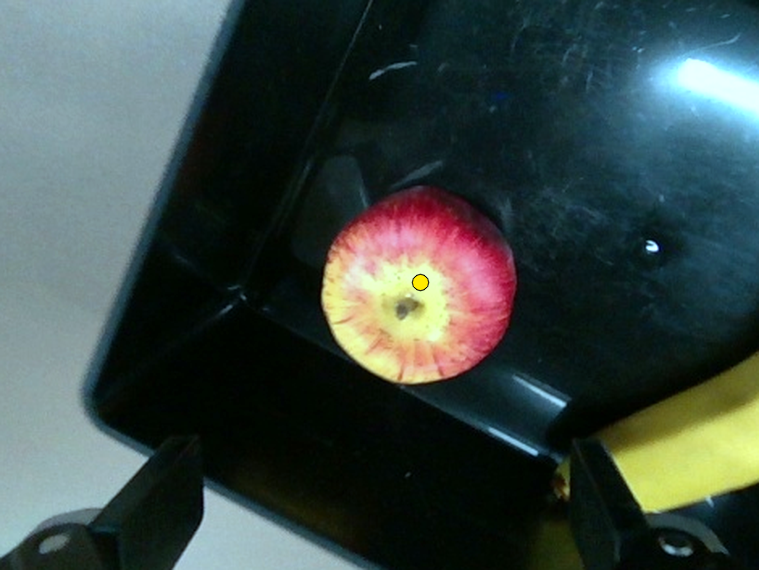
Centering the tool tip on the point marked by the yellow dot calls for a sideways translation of 0.9 centimetres right.
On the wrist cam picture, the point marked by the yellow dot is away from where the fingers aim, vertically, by 4.3 centimetres up.
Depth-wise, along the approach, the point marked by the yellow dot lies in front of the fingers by 5.0 centimetres.
